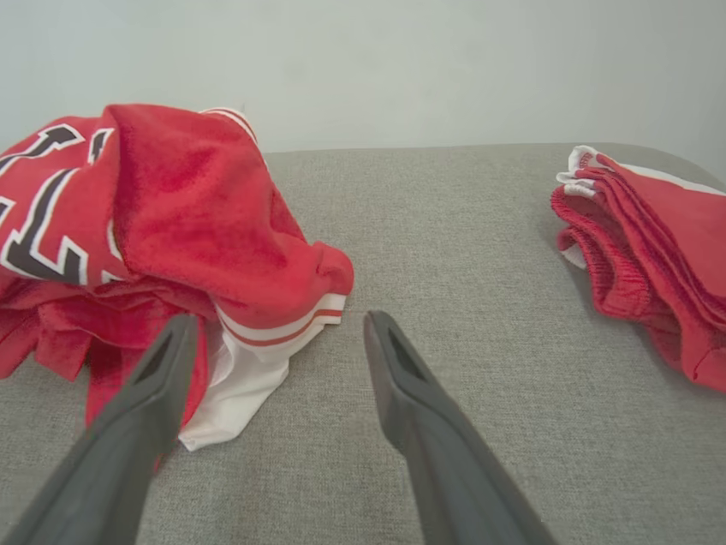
Operator: Give a pixel on any garment, and its distance along the optical axis in centimeters.
Robot: (114, 238), 12.4 cm
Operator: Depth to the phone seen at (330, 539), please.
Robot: I can't find the phone in this picture.
